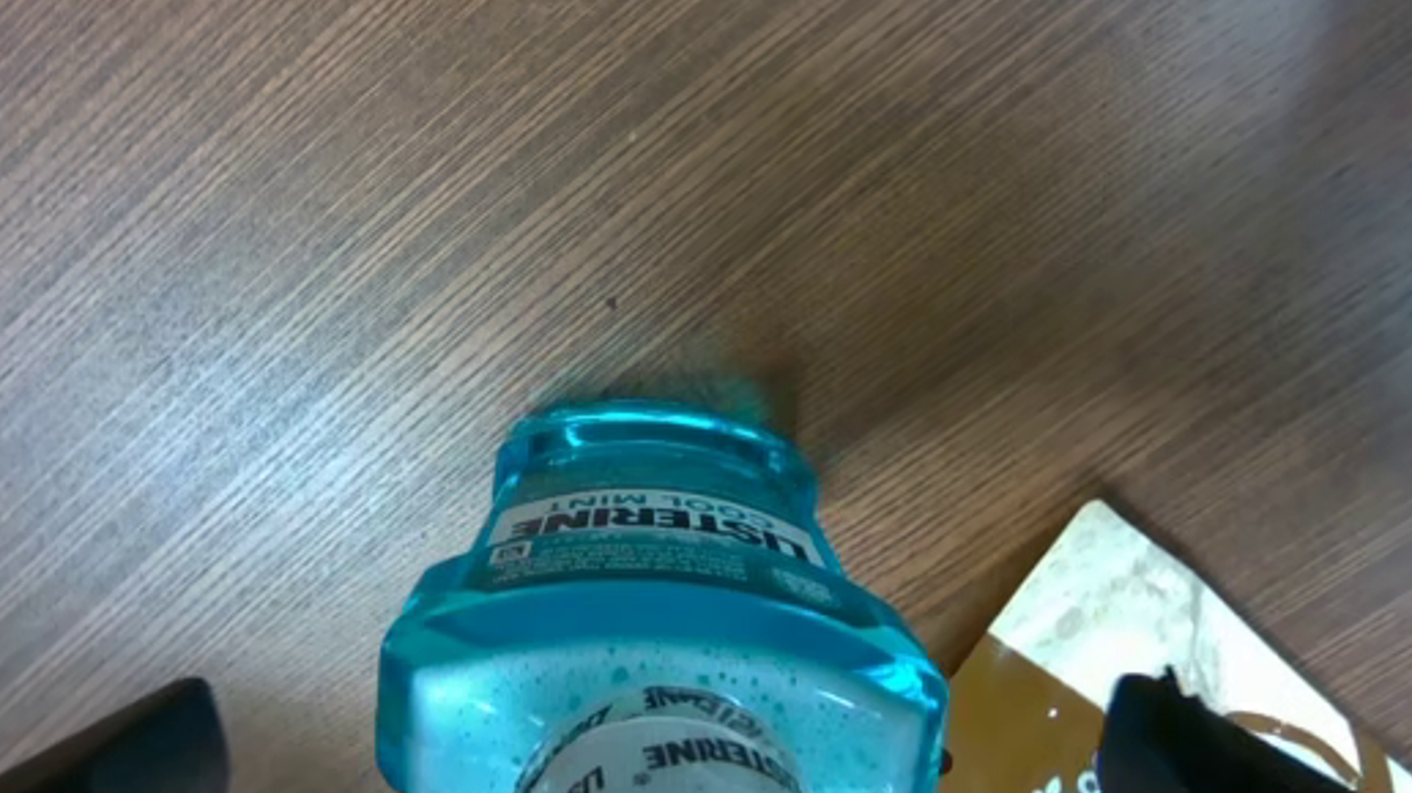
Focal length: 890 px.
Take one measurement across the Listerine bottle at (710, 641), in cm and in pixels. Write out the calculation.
Actual size ≈ 7.1 cm
Edge pixels: (384, 641), (918, 641)
Apparent size = 918 - 384 = 534 px
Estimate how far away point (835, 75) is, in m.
0.218
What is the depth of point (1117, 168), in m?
0.224
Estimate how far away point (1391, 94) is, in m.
0.220
